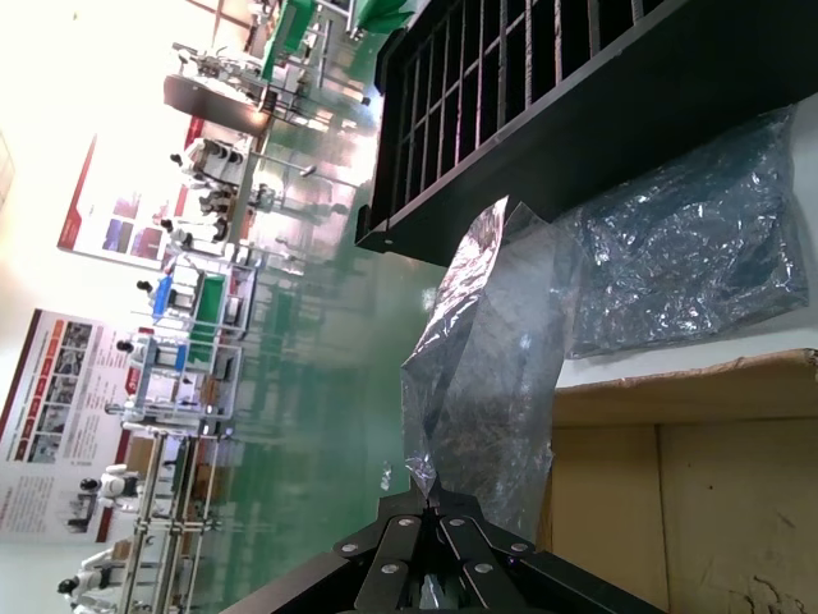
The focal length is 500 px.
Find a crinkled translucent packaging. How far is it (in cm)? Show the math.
Pixel: (692, 246)
Edges: (583, 246), (793, 217)
Size in pixels = √((793 - 583)² + (246 - 217)²) = 212 px
Real size ≈ 17.0 cm
Depth = focal length × real size / size in pixels = 500 × 17.0 / 212 = 40.1 cm
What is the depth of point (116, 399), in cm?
673.6
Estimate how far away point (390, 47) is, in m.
0.746
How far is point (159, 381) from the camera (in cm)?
656.0
